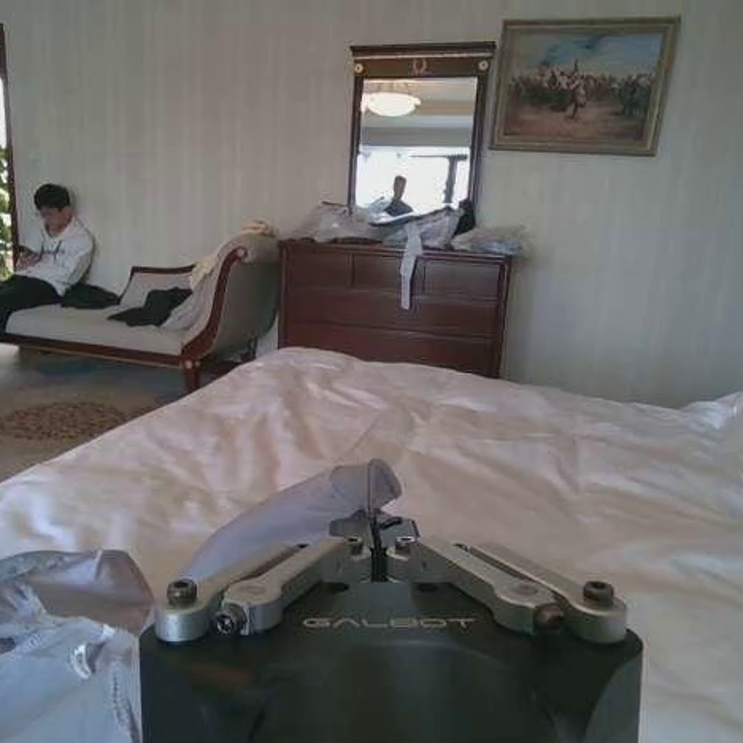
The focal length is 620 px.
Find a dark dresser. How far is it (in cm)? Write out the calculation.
Pixel: (338, 286)
Edges: (281, 297), (503, 316)
Size in the image = sqrt((503 - 281)^2 + (316 - 297)^2) = 223 px
Real size: about 113.7 cm
Distance = focal length * real size / size in the image = 620 * 113.7 / 223 = 316.1 cm
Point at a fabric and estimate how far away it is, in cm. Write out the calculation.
Pixel: (67, 253)
Edges: (42, 280), (75, 219)
Size in the image = sqrt((75 - 42)^2 + (280 - 219)^2) = 69 px
Real size: about 47.3 cm
Distance = focal length * real size / size in the image = 620 * 47.3 / 69 = 425.0 cm
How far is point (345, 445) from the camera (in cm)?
105.4
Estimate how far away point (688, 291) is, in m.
3.155
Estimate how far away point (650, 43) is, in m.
2.951
